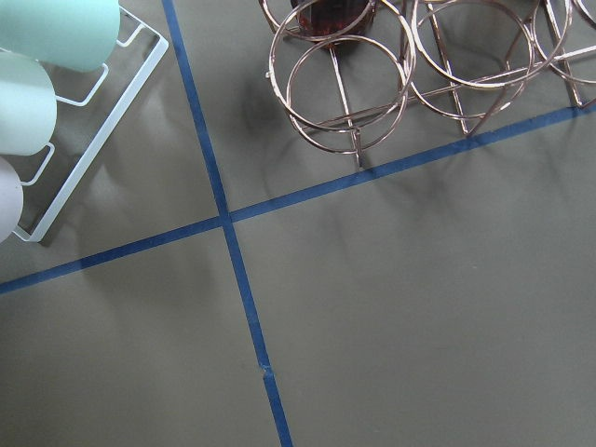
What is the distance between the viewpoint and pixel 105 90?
1.345 feet

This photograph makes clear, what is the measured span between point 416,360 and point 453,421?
0.179ft

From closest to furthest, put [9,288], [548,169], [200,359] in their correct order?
1. [548,169]
2. [200,359]
3. [9,288]

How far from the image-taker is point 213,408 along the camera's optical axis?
1.242 ft

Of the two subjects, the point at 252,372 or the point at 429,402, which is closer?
the point at 429,402

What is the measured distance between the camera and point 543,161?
344 mm

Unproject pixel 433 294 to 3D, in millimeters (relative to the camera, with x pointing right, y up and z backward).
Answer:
(110, -56, -353)

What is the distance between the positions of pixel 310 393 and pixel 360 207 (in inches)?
6.41

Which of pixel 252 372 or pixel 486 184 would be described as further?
pixel 252 372

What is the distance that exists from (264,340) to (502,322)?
195 mm

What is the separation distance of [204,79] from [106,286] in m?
0.211

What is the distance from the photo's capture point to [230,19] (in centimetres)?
39.4

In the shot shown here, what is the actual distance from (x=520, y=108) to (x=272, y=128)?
0.205 meters

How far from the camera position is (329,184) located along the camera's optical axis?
1.220ft

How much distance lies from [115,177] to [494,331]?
358 mm

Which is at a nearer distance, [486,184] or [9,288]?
[486,184]

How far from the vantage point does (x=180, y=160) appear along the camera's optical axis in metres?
0.395

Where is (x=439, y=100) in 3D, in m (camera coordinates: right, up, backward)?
(0.117, 0.105, -0.360)

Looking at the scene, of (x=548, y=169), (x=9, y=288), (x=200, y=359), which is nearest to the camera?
(x=548, y=169)

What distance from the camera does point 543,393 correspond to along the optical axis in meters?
0.336

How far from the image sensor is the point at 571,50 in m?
0.346

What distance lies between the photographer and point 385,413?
0.355 meters

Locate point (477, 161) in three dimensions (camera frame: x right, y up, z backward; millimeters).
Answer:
(145, 52, -353)
